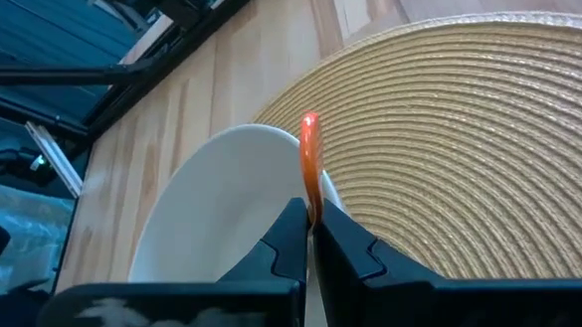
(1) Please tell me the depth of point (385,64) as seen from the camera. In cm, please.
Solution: 21.4cm
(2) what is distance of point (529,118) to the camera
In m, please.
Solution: 0.149m
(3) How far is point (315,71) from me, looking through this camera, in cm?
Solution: 25.7cm
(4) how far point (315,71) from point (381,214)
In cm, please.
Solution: 13.0cm
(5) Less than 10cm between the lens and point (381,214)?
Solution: no
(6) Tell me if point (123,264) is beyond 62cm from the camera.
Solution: no
